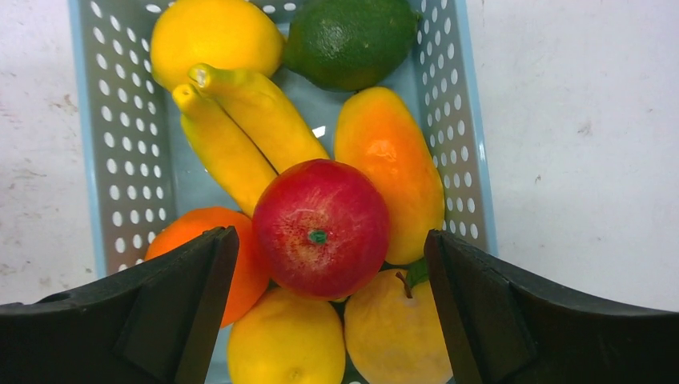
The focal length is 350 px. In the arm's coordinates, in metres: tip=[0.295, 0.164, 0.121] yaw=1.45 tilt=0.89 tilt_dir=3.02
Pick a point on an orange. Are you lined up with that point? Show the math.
Orange: at (201, 219)
Where the gripper would land if lowered vertically: (330, 231)
Offset right in the picture: about -0.074 m
Offset up in the picture: about 0.002 m
Picture right, in the arm's axes = (cos(yaw), sin(yaw)) = (cos(1.45), sin(1.45)) = (0.121, 0.993)
Picture up, in the arm's axes = (-sin(yaw), cos(yaw)) = (-0.993, 0.121)
Move = offset right * picture right + offset up * picture up = -0.074 * (0.121, 0.993) + 0.002 * (-0.993, 0.121) = (-0.011, -0.073) m
Goal = tip + move = (0.295, 0.164) + (-0.011, -0.073) = (0.284, 0.091) m
Distance to move = sqrt((-0.011)^2 + (-0.073)^2) = 0.074 m
Lined up (within 0.02 m)? 0.074 >= 0.02, so no
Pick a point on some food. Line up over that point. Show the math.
Food: at (321, 215)
Where the gripper would land if lowered vertically: (330, 231)
Offset right in the picture: about -0.004 m
Offset up in the picture: about 0.008 m
Picture right, in the arm's axes = (cos(yaw), sin(yaw)) = (cos(1.45), sin(1.45)) = (0.121, 0.993)
Picture up, in the arm's axes = (-sin(yaw), cos(yaw)) = (-0.993, 0.121)
Move = offset right * picture right + offset up * picture up = -0.004 * (0.121, 0.993) + 0.008 * (-0.993, 0.121) = (-0.008, -0.003) m
Goal = tip + move = (0.295, 0.164) + (-0.008, -0.003) = (0.287, 0.161) m
Distance to move = sqrt((-0.008)^2 + (-0.003)^2) = 0.009 m
Lined up before moving (within 0.02 m)? 0.009 < 0.02, so yes
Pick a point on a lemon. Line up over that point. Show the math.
Lemon: at (286, 340)
Where the gripper would land if lowered vertically: (330, 231)
Offset right in the picture: about -0.024 m
Offset up in the picture: about -0.064 m
Picture right, in the arm's axes = (cos(yaw), sin(yaw)) = (cos(1.45), sin(1.45)) = (0.121, 0.993)
Picture up, in the arm's axes = (-sin(yaw), cos(yaw)) = (-0.993, 0.121)
Move = offset right * picture right + offset up * picture up = -0.024 * (0.121, 0.993) + (-0.064) * (-0.993, 0.121) = (0.061, -0.032) m
Goal = tip + move = (0.295, 0.164) + (0.061, -0.032) = (0.356, 0.132) m
Distance to move = sqrt(0.061^2 + (-0.032)^2) = 0.069 m
Lined up before moving (within 0.02 m)? 0.069 >= 0.02, so no
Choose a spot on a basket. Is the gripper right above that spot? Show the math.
Basket: at (149, 180)
Where the gripper would land if lowered vertically: (330, 231)
Offset right in the picture: about -0.119 m
Offset up in the picture: about 0.027 m
Picture right, in the arm's axes = (cos(yaw), sin(yaw)) = (cos(1.45), sin(1.45)) = (0.121, 0.993)
Picture up, in the arm's axes = (-sin(yaw), cos(yaw)) = (-0.993, 0.121)
Move = offset right * picture right + offset up * picture up = -0.119 * (0.121, 0.993) + 0.027 * (-0.993, 0.121) = (-0.041, -0.115) m
Goal = tip + move = (0.295, 0.164) + (-0.041, -0.115) = (0.254, 0.049) m
Distance to move = sqrt((-0.041)^2 + (-0.115)^2) = 0.122 m
Lined up (within 0.02 m)? 0.122 >= 0.02, so no
